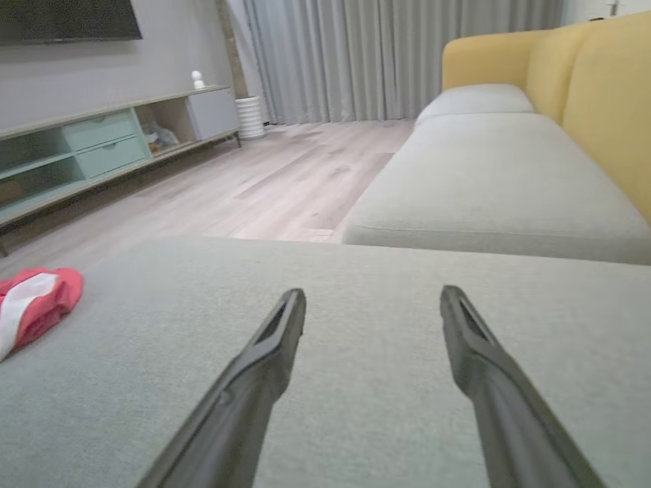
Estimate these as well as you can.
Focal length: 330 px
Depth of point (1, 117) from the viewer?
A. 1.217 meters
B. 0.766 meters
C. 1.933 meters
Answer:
C.
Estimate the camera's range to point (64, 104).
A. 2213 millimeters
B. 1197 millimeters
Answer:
A.
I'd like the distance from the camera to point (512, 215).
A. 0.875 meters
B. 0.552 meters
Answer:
B.
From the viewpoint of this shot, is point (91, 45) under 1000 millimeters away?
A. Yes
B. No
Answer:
B.
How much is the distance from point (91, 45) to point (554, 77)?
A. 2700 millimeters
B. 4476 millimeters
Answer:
A.
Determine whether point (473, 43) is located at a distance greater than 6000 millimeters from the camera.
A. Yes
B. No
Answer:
B.
